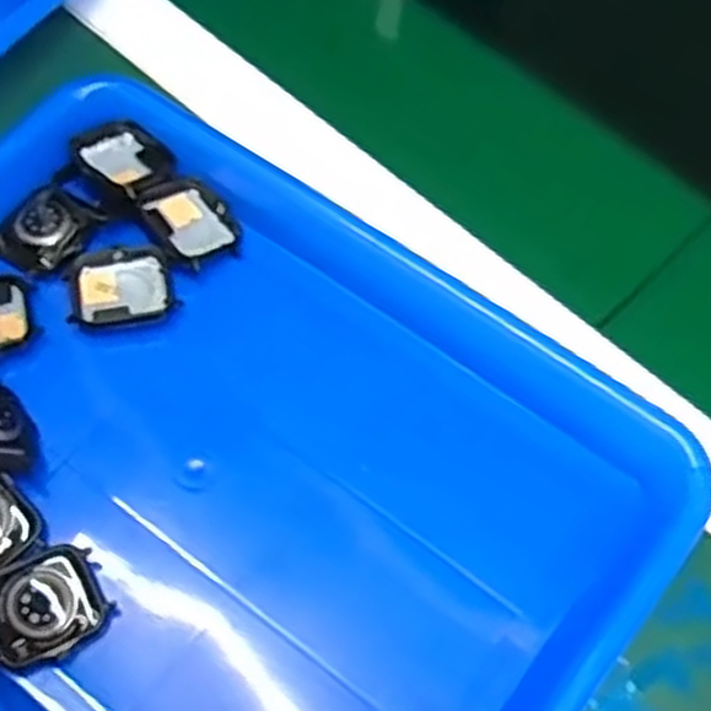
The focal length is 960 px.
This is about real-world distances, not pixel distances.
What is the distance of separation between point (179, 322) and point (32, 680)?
160mm

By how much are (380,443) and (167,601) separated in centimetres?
10.8

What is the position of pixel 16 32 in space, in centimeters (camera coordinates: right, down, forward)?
(-16.7, -15.8, 47.2)

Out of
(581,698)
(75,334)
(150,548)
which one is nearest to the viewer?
(581,698)

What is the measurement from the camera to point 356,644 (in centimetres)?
35.6

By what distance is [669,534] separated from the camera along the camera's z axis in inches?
14.15

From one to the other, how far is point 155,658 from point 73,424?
102mm

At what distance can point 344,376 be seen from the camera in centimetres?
40.9

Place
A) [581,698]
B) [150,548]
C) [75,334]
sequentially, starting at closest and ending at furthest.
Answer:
[581,698] < [150,548] < [75,334]

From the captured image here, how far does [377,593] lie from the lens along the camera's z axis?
367 millimetres

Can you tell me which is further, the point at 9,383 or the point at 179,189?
the point at 179,189

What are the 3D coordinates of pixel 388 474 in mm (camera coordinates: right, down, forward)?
(13, 49, 392)

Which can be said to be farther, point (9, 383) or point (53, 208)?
point (53, 208)

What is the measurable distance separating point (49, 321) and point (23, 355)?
19mm

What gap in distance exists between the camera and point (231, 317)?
1.358ft

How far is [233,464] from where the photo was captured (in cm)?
38.5

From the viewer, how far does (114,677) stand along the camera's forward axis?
1.117 feet

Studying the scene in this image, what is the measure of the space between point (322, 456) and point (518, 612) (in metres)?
0.10

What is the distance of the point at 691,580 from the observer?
0.38m

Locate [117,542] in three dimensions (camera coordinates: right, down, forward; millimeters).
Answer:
(-92, 72, 362)

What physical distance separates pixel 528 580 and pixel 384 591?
2.15 inches

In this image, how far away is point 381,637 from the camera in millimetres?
358

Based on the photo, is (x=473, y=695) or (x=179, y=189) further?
(x=179, y=189)
